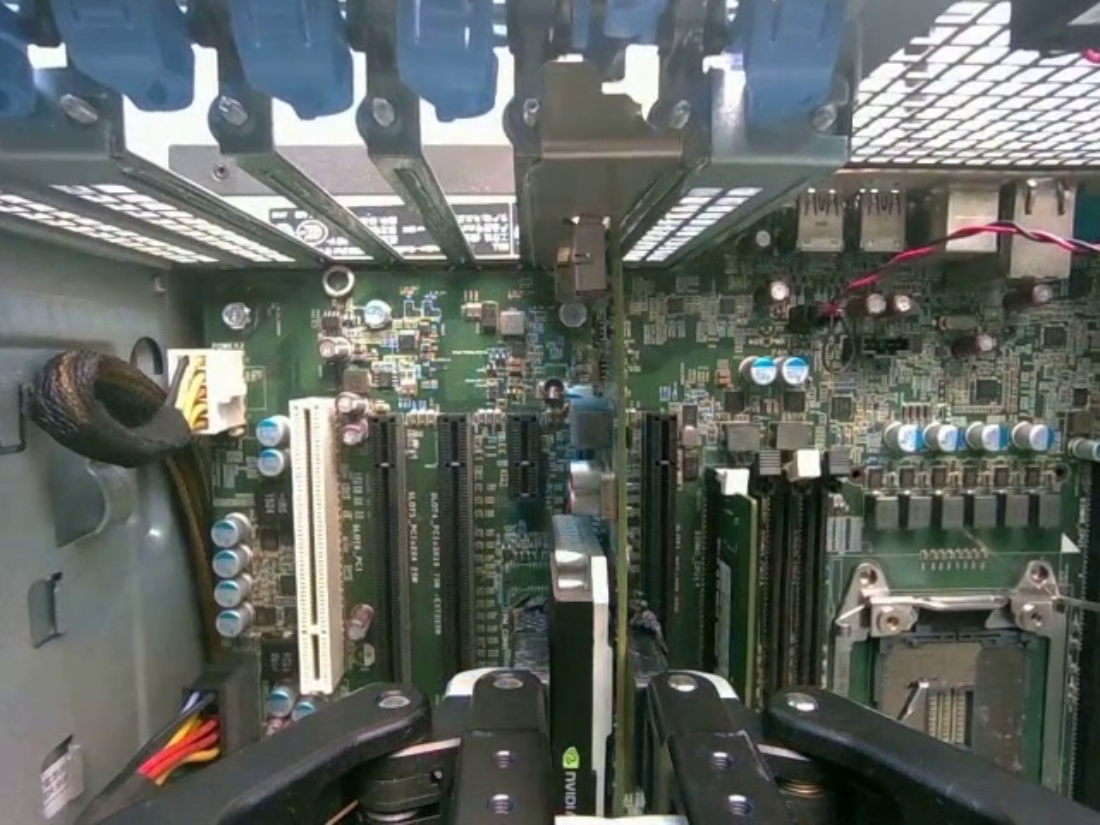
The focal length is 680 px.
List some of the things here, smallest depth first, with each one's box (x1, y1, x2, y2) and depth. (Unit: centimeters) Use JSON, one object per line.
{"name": "blue plastic latch", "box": [229, 0, 354, 119], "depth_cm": 7.9}
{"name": "blue plastic latch", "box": [50, 0, 194, 112], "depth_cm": 8.0}
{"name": "blue plastic latch", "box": [397, 0, 498, 122], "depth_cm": 8.1}
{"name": "blue plastic latch", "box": [734, 0, 847, 131], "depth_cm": 8.1}
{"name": "black braided cable", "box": [29, 351, 191, 468], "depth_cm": 14.1}
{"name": "green computer motherboard", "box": [206, 244, 1100, 791], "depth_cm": 20.5}

